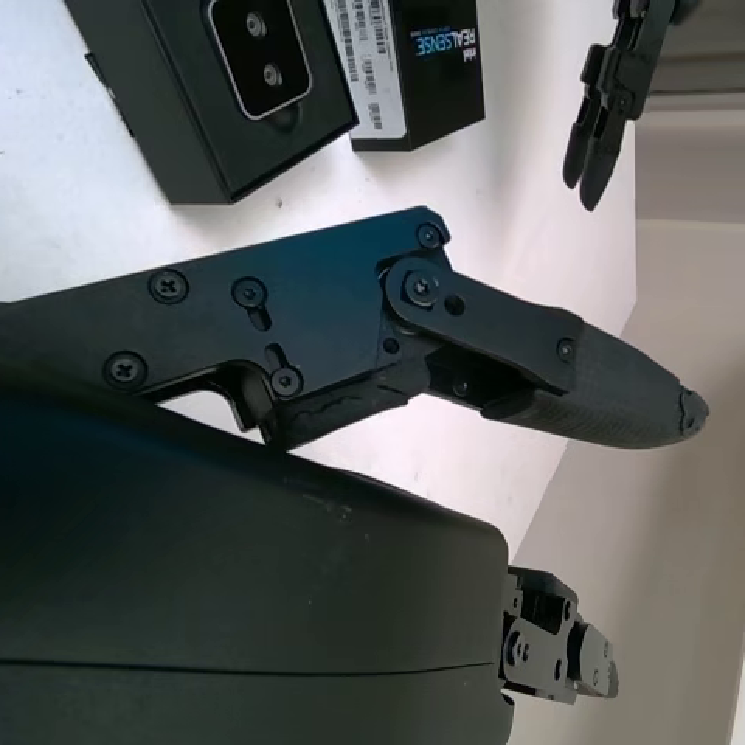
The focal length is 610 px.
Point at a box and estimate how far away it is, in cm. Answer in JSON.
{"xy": [228, 89], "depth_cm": 22.1}
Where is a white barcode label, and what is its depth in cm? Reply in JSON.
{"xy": [353, 31], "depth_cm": 30.4}
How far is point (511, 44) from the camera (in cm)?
47.8
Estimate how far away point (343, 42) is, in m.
0.309
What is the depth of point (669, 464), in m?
0.993
